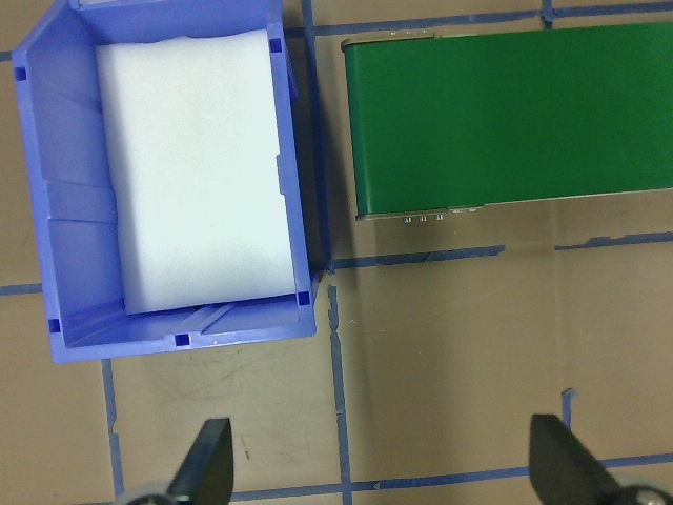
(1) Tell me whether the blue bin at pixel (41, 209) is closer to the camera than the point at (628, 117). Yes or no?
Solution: yes
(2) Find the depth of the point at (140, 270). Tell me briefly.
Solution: 46.6 cm or so.
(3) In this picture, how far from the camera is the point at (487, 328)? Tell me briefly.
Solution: Approximately 50.9 cm.
